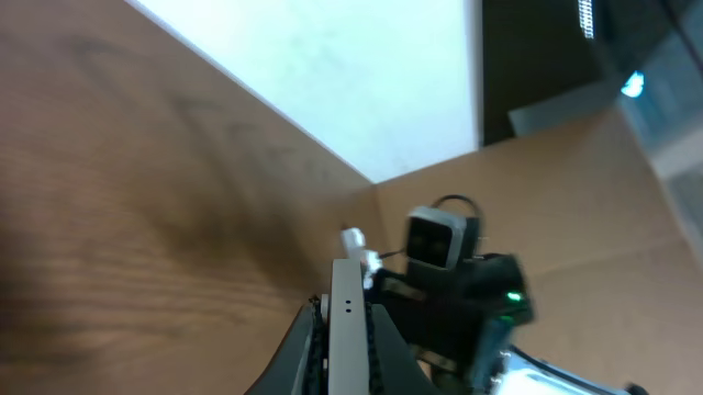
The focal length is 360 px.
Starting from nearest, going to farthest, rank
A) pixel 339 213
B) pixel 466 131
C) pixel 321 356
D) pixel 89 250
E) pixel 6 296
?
pixel 321 356
pixel 6 296
pixel 89 250
pixel 339 213
pixel 466 131

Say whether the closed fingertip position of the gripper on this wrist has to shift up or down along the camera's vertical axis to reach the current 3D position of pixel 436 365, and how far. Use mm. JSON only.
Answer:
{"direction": "down", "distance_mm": 105}

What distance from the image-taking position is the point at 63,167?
26.1 centimetres

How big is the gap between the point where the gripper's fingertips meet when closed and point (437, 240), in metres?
0.204

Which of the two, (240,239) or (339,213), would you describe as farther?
(339,213)

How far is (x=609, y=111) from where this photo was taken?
3.426 feet

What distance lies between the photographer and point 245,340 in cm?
39.7

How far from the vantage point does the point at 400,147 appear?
1.009 m

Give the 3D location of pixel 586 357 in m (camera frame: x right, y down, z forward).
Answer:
(0.625, 0.429, 0.953)

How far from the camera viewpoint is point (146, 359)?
280mm

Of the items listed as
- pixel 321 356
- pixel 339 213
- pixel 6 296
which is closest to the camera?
pixel 321 356

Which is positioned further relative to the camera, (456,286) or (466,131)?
(466,131)

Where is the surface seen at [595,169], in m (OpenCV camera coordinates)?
(0.704, -0.085, 1.031)

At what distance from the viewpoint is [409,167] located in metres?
1.185

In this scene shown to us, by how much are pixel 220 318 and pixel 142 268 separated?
4.10 inches

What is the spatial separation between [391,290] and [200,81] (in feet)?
1.178

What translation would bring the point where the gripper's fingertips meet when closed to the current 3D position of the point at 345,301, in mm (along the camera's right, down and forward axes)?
(-1, -8, -5)

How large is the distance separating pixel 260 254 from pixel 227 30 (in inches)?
11.45

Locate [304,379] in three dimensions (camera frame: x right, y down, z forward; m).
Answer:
(-0.009, 0.032, 0.062)

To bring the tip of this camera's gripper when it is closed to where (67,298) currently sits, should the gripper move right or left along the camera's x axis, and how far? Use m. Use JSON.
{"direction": "left", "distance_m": 0.193}

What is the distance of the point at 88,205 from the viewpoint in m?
0.272

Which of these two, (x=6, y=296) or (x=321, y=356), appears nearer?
(x=321, y=356)

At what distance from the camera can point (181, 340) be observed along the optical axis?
31.6 cm

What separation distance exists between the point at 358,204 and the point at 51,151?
80.4 cm

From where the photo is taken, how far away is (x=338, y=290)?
0.093 meters

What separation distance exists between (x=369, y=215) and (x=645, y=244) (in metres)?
0.759

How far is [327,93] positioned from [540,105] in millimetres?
787
